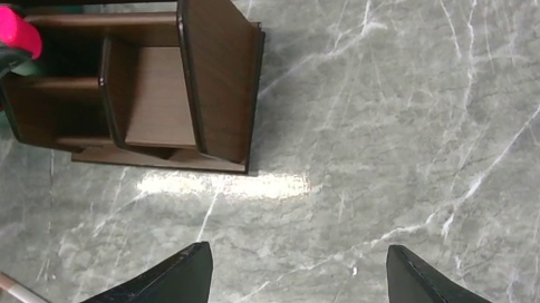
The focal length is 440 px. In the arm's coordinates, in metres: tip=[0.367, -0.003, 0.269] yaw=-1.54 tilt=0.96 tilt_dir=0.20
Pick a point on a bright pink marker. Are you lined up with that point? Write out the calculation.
Bright pink marker: pixel (15, 31)
Going straight down, the gripper lands at: (375, 237)
Offset right in the picture ≈ -0.230 m
Offset up in the picture ≈ 0.143 m
Picture right, in the arm's axes = (cos(yaw), sin(yaw)) = (cos(-1.54), sin(-1.54)) = (0.031, -1.000)
Picture up, in the arm's axes = (-sin(yaw), cos(yaw)) = (1.000, 0.031)
Move = offset right * picture right + offset up * picture up = -0.230 * (0.031, -1.000) + 0.143 * (1.000, 0.031) = (0.136, 0.234) m
Target = tip + move = (0.367, -0.003) + (0.136, 0.234) = (0.503, 0.231) m
Distance to move = sqrt(0.136^2 + 0.234^2) = 0.271 m
Lined up (within 0.02 m)? 0.271 >= 0.02, so no
